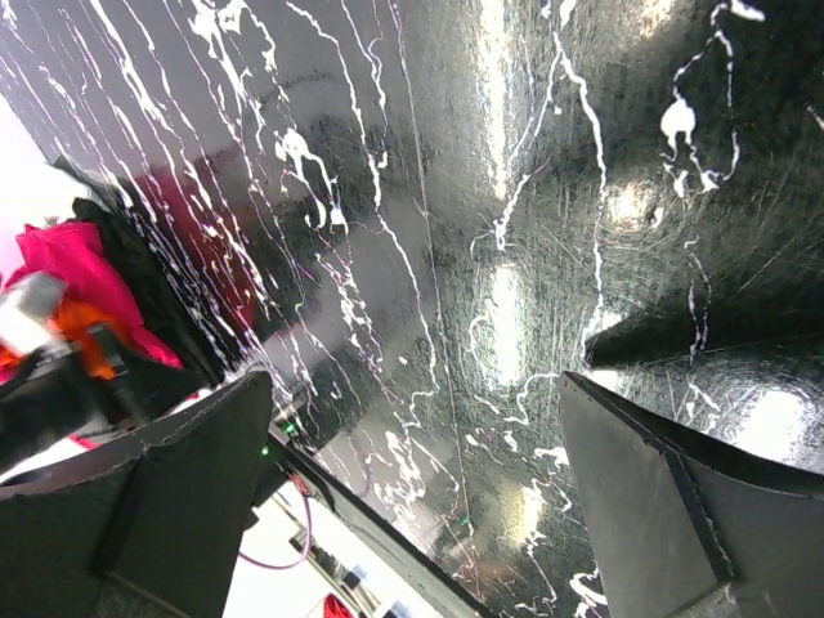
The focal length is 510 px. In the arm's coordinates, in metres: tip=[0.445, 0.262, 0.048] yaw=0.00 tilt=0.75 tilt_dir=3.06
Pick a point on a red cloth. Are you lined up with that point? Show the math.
Red cloth: pixel (67, 250)
Where the gripper would land if lowered straight down: (485, 313)
Error right in the image: about -0.405 m
Error up in the image: about -0.159 m (measured in the arm's xy plane; from this camera angle, the point appears above the landing spot)
Image right, in the arm's axes = (cos(yaw), sin(yaw)) = (cos(0.00), sin(0.00)) = (1.000, 0.000)
Image up, in the arm's axes = (-sin(yaw), cos(yaw)) = (0.000, 1.000)
Move = error right * image right + error up * image up = -0.405 * (1.000, 0.000) + (-0.159) * (0.000, 1.000) = (-0.405, -0.159) m
New position = tip + move = (0.445, 0.262) + (-0.405, -0.159) = (0.040, 0.103) m
Distance to move = sqrt((-0.405)^2 + (-0.159)^2) = 0.435 m
Lined up (within 0.02 m)? 0.435 >= 0.02, so no
